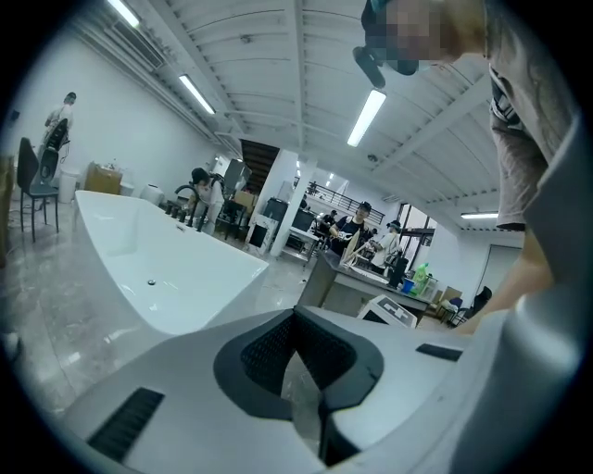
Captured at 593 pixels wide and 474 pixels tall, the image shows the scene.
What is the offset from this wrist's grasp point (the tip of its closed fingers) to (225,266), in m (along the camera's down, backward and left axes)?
(0.092, -0.533, 0.360)

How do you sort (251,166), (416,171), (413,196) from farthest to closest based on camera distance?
(251,166)
(413,196)
(416,171)

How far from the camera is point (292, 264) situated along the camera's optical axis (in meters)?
3.23

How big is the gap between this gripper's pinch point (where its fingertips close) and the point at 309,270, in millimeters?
3130

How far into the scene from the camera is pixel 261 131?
3181mm

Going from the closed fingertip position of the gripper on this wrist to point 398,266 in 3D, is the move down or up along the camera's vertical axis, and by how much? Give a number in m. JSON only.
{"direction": "down", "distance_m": 0.116}

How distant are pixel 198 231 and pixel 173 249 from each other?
395 millimetres

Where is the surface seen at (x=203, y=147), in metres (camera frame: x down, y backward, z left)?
(-2.940, -3.621, 3.057)

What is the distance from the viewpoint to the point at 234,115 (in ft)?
8.21

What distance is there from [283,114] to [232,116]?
124.9cm

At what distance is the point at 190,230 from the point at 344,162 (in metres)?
3.54

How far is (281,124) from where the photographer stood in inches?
106.11

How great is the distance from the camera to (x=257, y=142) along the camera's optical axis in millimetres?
3381

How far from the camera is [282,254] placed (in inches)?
147.53

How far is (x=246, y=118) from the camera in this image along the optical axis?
2.73m

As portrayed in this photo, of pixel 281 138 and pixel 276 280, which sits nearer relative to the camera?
pixel 276 280

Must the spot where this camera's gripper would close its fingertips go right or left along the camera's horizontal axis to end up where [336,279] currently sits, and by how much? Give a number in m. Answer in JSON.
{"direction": "right", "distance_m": 0.190}

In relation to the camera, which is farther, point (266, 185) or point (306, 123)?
point (266, 185)

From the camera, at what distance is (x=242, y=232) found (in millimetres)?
3428

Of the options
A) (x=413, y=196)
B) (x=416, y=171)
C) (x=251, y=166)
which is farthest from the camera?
(x=251, y=166)

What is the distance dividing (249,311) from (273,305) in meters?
0.66

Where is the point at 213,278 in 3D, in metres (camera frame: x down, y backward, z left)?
(0.166, -0.500, 0.332)

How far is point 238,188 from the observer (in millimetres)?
3768

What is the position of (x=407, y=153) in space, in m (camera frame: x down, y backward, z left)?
(-1.411, -1.773, -1.858)

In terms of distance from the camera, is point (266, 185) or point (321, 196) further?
point (321, 196)

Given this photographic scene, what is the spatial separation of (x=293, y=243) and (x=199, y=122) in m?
4.23

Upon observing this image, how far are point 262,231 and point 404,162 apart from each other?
3.29 meters
